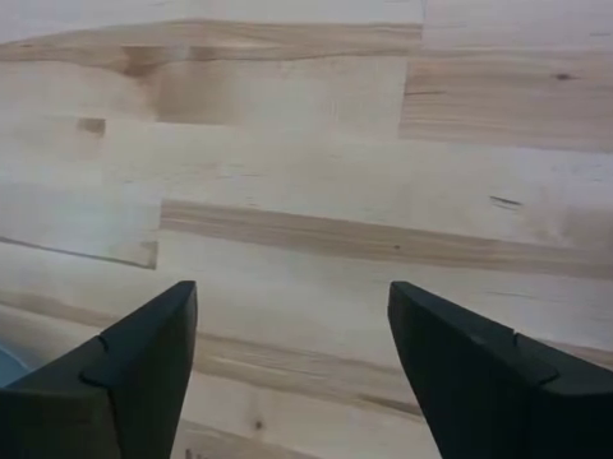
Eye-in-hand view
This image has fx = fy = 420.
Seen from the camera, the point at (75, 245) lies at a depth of 25 centimetres.
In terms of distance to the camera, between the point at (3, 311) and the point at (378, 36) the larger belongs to the point at (3, 311).
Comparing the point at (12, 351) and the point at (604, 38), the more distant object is the point at (12, 351).
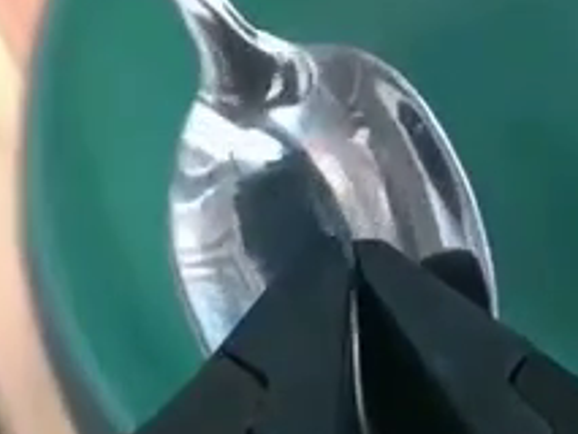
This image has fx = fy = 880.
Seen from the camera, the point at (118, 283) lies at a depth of 17 centimetres.
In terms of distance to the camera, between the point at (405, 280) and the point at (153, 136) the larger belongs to the point at (153, 136).
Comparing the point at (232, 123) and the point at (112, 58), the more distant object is the point at (112, 58).
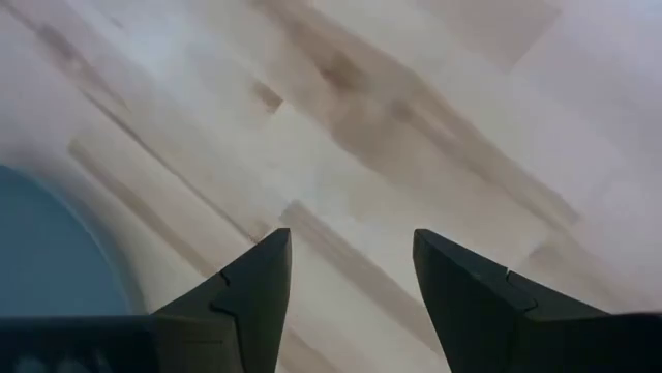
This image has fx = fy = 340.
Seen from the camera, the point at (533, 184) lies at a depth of 19 centimetres.
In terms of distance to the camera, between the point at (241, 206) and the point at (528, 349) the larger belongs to the point at (241, 206).
